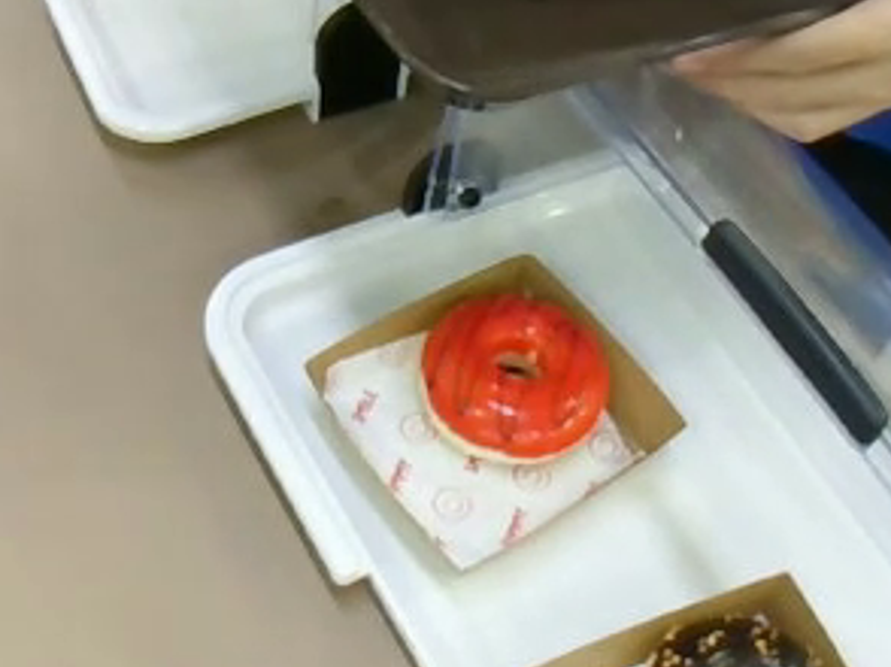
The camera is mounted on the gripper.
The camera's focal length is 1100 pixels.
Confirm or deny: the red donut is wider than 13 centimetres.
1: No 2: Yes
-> 1
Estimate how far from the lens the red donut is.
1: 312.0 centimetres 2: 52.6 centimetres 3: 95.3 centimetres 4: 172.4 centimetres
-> 2
